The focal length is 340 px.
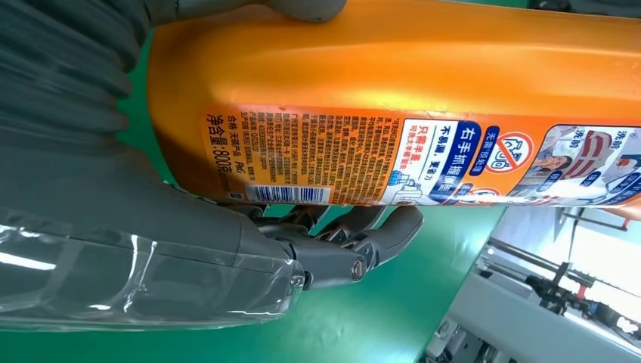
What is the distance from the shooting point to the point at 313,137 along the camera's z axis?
10.7 centimetres

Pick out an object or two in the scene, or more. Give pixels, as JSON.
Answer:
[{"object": "bottle", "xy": [394, 68]}]

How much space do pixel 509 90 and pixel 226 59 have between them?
0.086 meters

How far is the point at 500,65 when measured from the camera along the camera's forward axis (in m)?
0.102

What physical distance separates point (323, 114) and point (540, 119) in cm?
6.9

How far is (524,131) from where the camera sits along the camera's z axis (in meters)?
0.110

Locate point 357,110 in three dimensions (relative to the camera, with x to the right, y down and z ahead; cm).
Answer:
(1.1, -2.1, 10.2)

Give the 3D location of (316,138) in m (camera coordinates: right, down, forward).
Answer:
(-0.001, -0.013, 0.107)

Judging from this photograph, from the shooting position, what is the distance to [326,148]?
4.35 inches

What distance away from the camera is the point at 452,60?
0.100 metres

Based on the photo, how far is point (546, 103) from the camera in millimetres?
105

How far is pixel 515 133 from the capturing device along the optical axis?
0.110 m

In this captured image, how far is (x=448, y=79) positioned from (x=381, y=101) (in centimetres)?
2.1

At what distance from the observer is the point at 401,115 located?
0.104 metres
